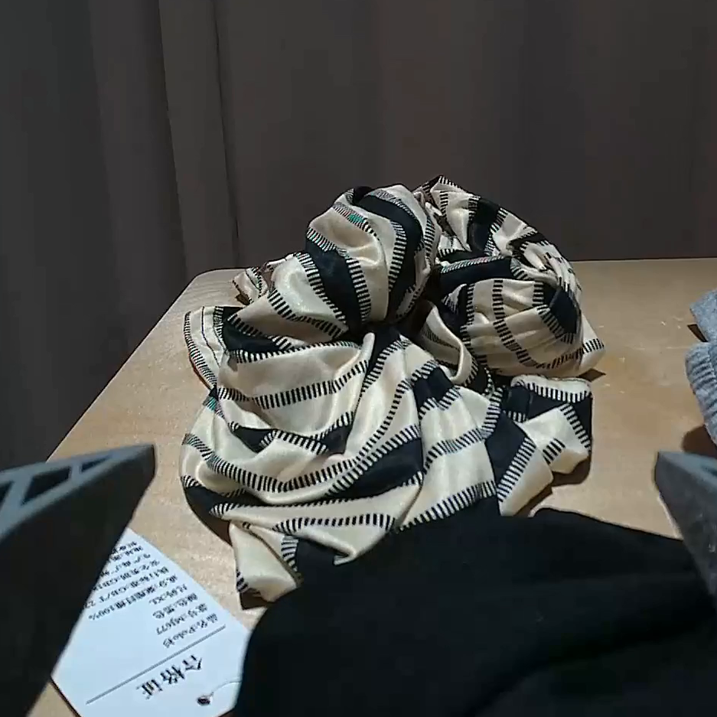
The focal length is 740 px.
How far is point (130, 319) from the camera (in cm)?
109.5
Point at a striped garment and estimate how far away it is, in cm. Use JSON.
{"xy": [389, 376], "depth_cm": 28.1}
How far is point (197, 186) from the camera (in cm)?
102.4
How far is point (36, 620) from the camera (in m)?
0.080
